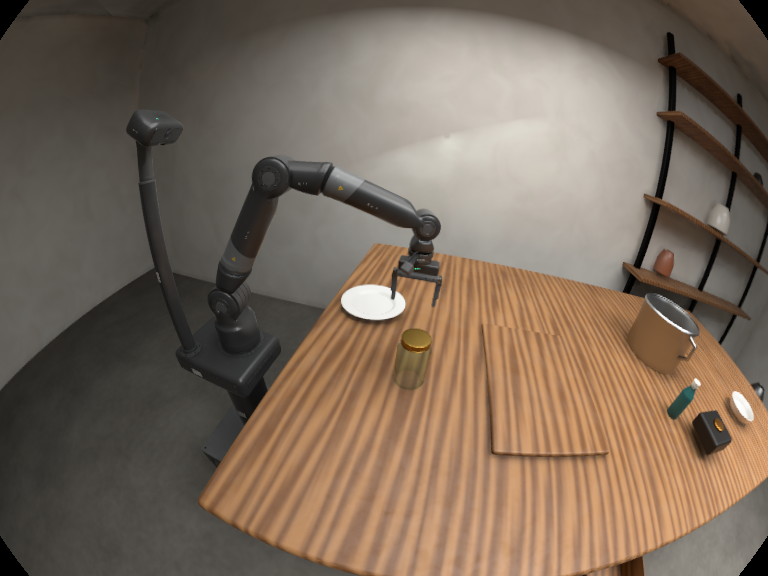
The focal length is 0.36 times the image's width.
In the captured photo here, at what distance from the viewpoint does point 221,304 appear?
0.727 metres

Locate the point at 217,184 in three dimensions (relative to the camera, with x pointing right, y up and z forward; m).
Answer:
(-1.572, 0.977, 2.146)

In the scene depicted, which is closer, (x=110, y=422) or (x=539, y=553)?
(x=539, y=553)

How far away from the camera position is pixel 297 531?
34.3 centimetres

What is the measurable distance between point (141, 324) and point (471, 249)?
3.087m

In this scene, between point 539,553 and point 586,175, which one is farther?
point 586,175

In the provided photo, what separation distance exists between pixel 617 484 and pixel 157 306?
351.3 cm

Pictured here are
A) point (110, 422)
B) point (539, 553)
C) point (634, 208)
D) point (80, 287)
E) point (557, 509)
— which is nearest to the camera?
point (539, 553)

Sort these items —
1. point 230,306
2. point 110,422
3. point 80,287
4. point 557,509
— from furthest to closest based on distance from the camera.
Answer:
point 80,287 → point 110,422 → point 230,306 → point 557,509

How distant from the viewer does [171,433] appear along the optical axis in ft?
3.830

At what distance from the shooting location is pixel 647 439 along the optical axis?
0.466m

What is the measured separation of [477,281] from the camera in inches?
50.27

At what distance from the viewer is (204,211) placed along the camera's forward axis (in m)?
2.318

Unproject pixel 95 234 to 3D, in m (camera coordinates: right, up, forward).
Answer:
(-3.344, 0.620, 1.883)

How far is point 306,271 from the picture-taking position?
7.788ft

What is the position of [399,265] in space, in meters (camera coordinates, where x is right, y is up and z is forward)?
(0.041, 0.060, 0.735)

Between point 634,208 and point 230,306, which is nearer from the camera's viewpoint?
point 230,306

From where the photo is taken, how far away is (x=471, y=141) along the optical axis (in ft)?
5.250

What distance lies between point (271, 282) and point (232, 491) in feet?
7.646

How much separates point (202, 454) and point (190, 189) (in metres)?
2.454

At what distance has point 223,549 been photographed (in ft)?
2.293

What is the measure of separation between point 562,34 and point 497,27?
48.5 centimetres

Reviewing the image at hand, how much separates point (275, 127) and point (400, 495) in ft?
7.687
